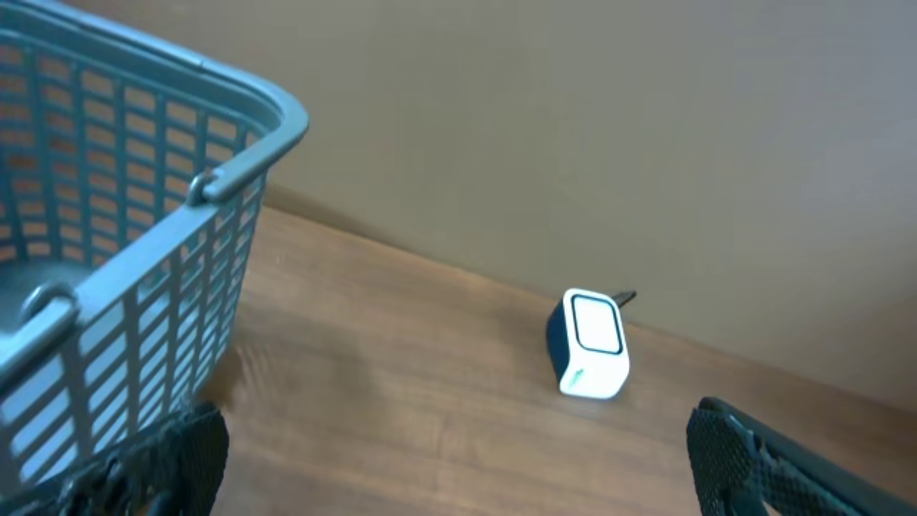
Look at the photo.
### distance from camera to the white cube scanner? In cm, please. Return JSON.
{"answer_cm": 59.3}

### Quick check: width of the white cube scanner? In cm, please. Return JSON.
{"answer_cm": 9.8}

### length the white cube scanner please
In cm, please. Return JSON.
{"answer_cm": 14.5}

